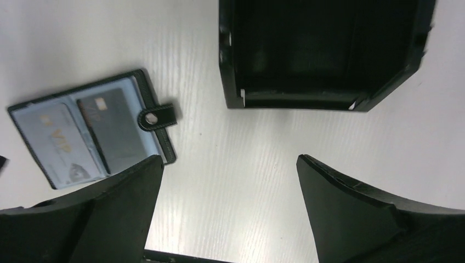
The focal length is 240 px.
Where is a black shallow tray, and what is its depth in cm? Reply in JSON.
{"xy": [315, 54], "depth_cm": 21.2}
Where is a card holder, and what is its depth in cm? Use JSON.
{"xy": [91, 128], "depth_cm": 24.2}
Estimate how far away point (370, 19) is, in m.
0.182
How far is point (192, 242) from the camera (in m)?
0.300
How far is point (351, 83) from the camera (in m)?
0.194
